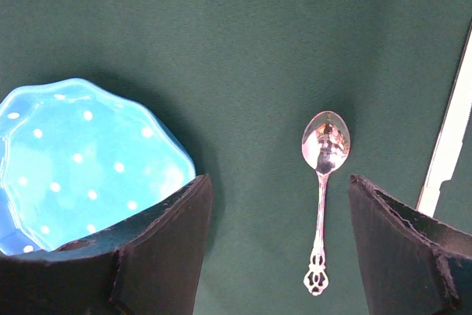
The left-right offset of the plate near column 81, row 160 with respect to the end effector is 6.4in left.
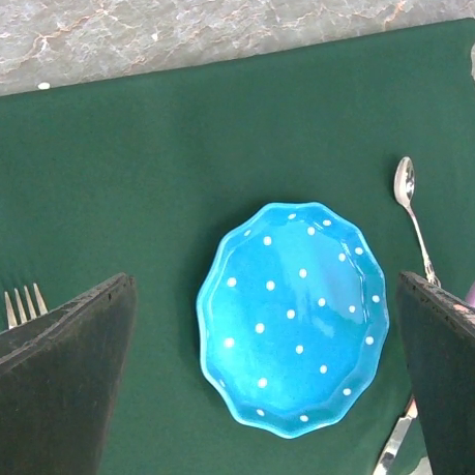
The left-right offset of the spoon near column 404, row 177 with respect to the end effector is 5.8in right.
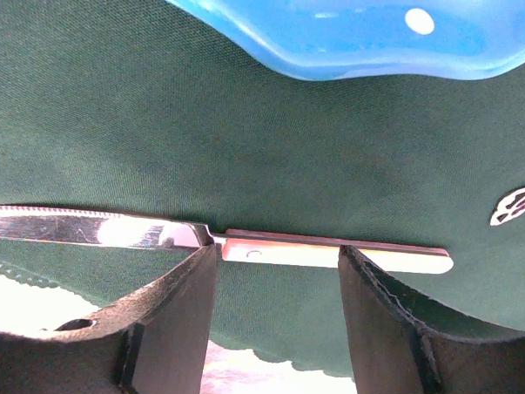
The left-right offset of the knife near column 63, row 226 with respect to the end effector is 2.8in left.
